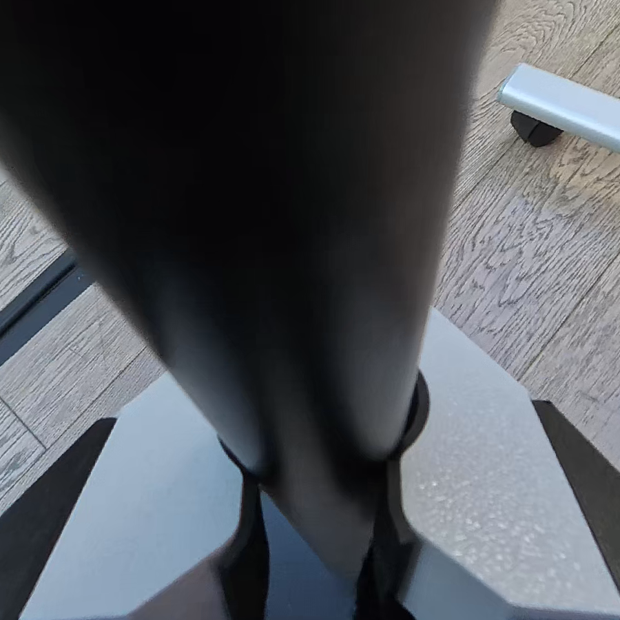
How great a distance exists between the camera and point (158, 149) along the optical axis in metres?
0.04

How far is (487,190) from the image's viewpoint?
0.63m

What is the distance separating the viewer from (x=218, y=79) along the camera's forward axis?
3.8 cm

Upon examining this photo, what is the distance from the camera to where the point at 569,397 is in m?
0.52

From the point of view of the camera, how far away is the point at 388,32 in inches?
1.54

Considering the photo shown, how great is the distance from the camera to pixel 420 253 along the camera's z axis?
5.9 centimetres

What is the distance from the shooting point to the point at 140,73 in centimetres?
3.7
